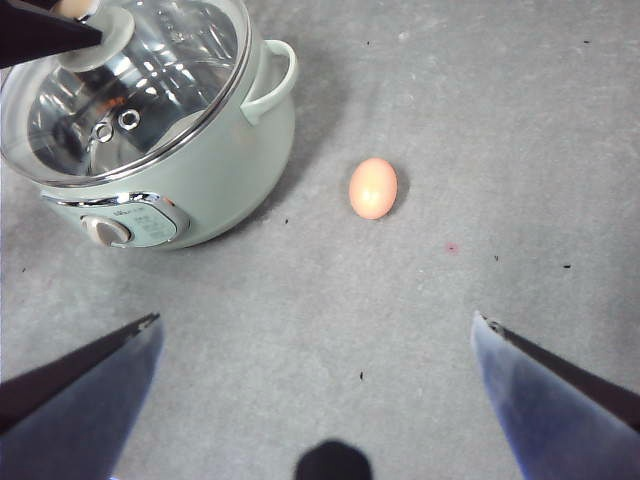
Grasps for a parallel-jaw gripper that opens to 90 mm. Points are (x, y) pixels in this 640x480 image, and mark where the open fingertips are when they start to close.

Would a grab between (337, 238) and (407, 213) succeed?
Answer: No

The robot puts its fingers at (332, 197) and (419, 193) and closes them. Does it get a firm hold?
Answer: Yes

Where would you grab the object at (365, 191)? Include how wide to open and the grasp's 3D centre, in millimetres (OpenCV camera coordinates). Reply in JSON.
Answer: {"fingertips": [[340, 204], [410, 185]], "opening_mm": 66, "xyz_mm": [44, -40, 417]}

